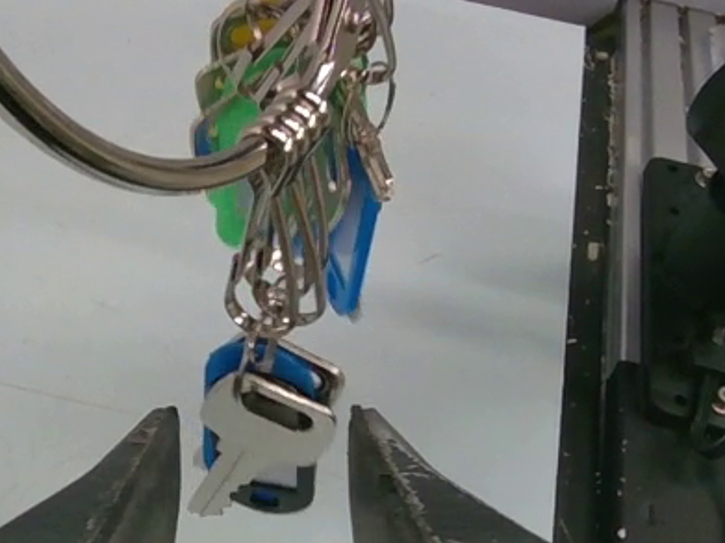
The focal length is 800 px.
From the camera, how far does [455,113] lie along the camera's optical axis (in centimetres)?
55.2

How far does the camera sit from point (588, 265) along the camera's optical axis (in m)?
0.48

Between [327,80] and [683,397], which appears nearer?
[327,80]

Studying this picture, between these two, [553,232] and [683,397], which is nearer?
[683,397]

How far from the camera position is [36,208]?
43.5 centimetres

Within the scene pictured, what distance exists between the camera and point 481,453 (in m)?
0.38

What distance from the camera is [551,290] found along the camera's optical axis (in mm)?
459

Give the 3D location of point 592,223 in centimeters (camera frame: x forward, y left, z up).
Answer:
(50.5, -13.7, 2.8)

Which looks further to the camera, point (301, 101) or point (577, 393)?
point (577, 393)

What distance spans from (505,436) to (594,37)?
0.41m

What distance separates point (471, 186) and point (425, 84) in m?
0.10

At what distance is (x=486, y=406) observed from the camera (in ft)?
1.31

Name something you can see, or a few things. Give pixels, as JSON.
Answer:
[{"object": "ring", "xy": [19, 86]}]

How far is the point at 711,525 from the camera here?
0.37 m

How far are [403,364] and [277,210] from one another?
0.927 feet

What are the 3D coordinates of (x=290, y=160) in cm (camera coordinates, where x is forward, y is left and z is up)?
(13.0, 1.2, 1.8)

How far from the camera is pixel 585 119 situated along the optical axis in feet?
1.90

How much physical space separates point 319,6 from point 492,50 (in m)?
0.50
